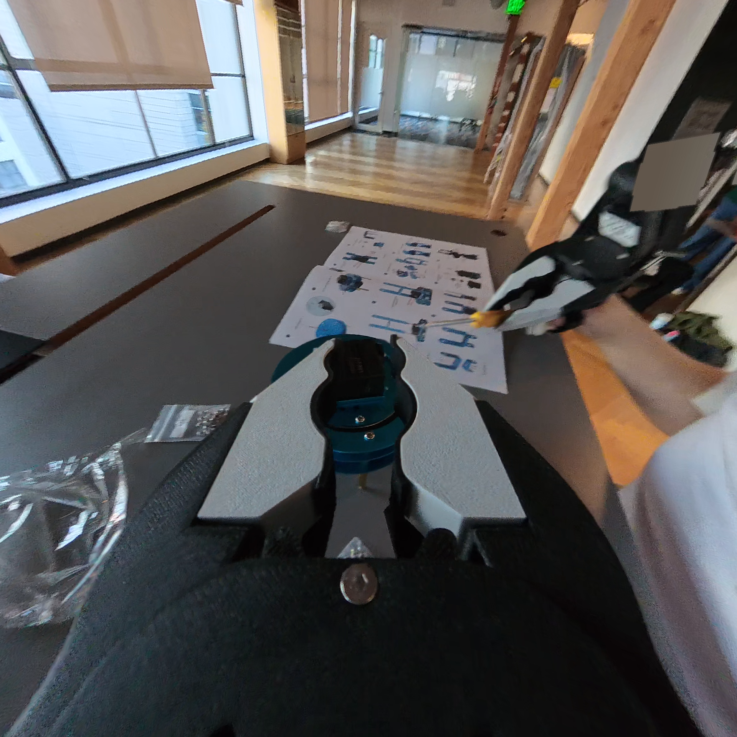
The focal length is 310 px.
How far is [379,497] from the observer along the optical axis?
253 mm

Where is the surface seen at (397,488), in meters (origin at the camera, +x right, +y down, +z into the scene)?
(0.007, 0.029, 0.076)

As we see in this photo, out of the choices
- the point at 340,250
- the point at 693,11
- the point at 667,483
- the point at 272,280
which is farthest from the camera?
the point at 693,11

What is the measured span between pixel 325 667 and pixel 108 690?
0.028 metres

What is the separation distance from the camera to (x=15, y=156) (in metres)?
2.653

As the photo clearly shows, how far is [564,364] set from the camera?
1.299 feet

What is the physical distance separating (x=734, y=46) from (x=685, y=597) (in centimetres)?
553.7

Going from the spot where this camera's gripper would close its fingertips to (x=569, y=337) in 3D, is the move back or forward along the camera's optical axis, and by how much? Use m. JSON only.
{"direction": "forward", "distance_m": 2.374}

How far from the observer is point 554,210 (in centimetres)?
231.6

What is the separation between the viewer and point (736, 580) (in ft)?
0.638

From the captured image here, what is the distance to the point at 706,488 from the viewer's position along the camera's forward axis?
23.7 cm

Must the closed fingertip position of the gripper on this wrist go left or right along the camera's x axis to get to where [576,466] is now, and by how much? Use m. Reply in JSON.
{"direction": "right", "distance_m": 0.196}

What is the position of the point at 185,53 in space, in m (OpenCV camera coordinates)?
(-2.206, -3.793, 3.729)

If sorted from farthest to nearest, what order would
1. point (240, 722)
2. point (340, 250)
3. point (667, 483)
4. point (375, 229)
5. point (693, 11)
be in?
point (693, 11)
point (375, 229)
point (340, 250)
point (667, 483)
point (240, 722)

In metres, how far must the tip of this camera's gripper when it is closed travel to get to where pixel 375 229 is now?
0.597

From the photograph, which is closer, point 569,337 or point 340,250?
point 340,250

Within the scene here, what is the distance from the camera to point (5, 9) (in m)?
2.349

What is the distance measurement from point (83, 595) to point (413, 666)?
25.5 centimetres

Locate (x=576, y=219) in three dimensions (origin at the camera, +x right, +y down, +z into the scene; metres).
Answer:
(3.010, -2.150, 4.470)

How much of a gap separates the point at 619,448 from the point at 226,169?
5722 millimetres

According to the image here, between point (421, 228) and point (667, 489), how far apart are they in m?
0.622

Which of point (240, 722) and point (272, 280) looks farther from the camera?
point (272, 280)

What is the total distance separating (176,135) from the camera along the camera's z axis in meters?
4.090

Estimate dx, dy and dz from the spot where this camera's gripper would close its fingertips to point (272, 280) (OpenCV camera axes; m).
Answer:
(-0.150, -0.124, 0.330)

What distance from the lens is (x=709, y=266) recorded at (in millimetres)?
2635

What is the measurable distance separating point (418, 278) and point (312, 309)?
0.207 metres

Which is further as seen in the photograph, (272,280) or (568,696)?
(272,280)
